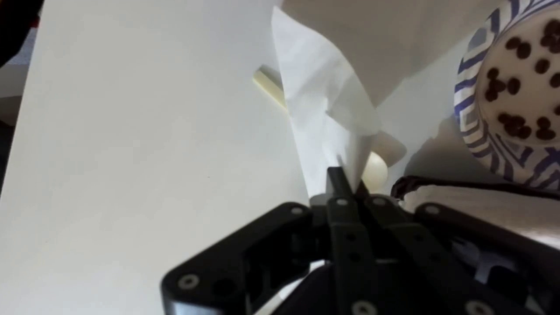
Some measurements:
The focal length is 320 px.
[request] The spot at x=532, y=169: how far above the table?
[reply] 0.030 m
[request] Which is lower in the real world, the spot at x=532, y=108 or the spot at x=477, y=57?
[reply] The spot at x=532, y=108
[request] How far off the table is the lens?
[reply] 0.276 m
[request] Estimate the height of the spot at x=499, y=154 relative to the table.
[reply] 0.033 m
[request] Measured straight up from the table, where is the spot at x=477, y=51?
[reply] 0.035 m
